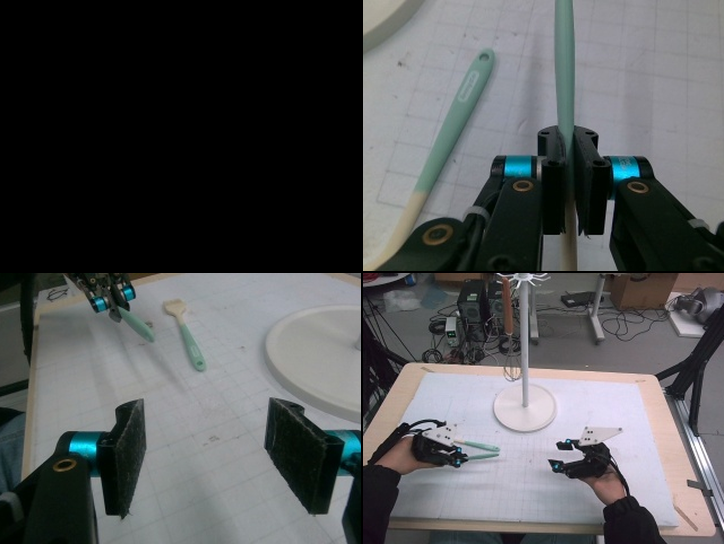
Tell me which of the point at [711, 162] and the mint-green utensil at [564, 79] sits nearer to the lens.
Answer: The mint-green utensil at [564, 79].
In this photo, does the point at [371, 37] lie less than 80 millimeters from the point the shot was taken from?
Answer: No.
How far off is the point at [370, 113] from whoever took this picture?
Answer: 169 millimeters.
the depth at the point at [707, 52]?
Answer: 178 millimeters.
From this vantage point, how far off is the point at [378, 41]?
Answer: 181 millimeters.
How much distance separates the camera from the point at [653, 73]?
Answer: 174 millimeters.
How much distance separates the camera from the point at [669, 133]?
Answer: 161 millimeters.
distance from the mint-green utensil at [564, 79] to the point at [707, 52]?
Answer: 148 millimeters.
